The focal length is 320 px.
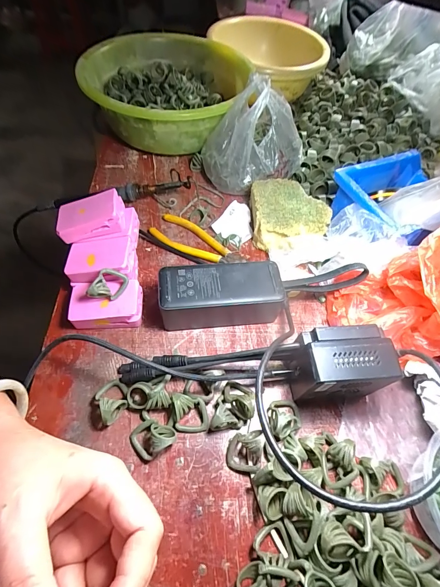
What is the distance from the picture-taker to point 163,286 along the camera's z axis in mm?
323

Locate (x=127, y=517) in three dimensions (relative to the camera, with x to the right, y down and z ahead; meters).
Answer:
(-0.051, 0.122, 0.173)

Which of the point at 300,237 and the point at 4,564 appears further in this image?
the point at 300,237

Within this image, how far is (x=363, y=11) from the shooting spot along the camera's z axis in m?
0.758

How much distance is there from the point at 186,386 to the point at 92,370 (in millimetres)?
98

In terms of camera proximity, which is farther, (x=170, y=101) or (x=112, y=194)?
(x=170, y=101)

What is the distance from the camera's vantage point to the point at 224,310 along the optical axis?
1.149 ft

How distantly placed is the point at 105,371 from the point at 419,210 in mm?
385

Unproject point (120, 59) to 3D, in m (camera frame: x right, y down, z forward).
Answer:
(-0.174, -0.408, 0.553)

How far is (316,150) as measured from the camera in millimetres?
528

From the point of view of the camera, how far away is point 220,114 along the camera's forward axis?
1.495 feet

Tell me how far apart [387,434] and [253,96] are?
0.444m

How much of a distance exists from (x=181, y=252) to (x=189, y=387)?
0.174 metres

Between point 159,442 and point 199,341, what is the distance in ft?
0.366

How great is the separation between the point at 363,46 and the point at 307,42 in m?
0.117

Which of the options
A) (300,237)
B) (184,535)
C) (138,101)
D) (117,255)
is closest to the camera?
(184,535)

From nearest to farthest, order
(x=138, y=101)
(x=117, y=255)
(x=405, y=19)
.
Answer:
(x=117, y=255) < (x=138, y=101) < (x=405, y=19)

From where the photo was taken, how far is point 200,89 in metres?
0.541

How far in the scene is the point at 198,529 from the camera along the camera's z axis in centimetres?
25.5

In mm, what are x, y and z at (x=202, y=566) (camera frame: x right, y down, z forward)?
(-13, 208, 242)

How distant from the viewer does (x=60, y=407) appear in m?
0.300

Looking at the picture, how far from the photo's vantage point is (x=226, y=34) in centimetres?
64.5

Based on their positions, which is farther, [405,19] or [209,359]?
[405,19]
